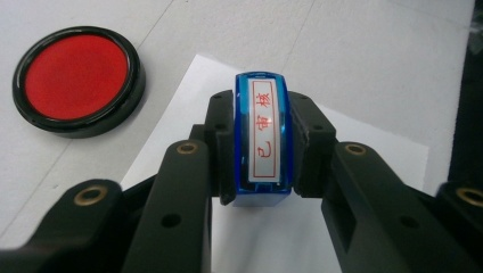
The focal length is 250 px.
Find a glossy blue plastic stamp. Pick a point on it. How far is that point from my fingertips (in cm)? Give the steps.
Where the fingertips would meet: at (252, 125), depth: about 10.8 cm
Glossy blue plastic stamp: at (263, 156), depth: about 8.5 cm
Ahead = object depth - fingertip depth = 8.5 - 10.8 = -2.3 cm
Right of the fingertips: about 0.3 cm
Down from the fingertips: about 1.1 cm
Distance = sqrt(ahead^2 + right^2 + down^2) = sqrt((-2.3)^2 + 0.3^2 + 1.1^2) = 2.6 cm
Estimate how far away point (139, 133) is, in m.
0.140
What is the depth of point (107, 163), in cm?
13.4
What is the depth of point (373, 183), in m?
0.064
